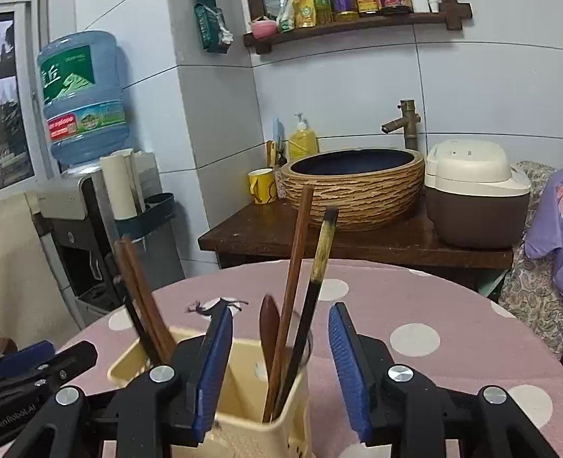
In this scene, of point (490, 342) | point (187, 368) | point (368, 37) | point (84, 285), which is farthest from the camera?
point (84, 285)

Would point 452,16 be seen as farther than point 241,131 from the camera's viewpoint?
No

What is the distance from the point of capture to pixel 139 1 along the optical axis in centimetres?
73.2

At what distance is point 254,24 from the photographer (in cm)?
94.1

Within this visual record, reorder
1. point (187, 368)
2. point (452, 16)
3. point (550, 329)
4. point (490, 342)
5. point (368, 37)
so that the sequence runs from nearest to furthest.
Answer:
1. point (187, 368)
2. point (490, 342)
3. point (550, 329)
4. point (452, 16)
5. point (368, 37)

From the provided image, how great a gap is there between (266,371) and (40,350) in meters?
0.18

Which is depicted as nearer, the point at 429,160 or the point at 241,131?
the point at 429,160

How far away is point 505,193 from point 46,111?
1142mm

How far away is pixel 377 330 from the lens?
43.4 cm

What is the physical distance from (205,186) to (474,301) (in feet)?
2.48

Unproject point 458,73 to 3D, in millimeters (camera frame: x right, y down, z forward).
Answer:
(551, -483, 822)

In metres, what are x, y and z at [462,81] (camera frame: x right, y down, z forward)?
(0.568, -0.462, 0.826)

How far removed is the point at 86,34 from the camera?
0.66m

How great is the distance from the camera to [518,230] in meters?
0.52

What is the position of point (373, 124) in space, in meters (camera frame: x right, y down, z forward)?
(0.306, -0.346, 1.012)

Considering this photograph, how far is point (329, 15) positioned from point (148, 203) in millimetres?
800

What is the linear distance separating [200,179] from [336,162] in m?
0.41

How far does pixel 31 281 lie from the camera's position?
0.84 metres

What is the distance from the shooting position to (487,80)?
0.79m

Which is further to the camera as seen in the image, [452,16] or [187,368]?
[452,16]

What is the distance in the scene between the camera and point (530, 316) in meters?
0.53

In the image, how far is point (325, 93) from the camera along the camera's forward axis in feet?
3.40

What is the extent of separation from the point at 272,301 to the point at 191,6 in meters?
0.96
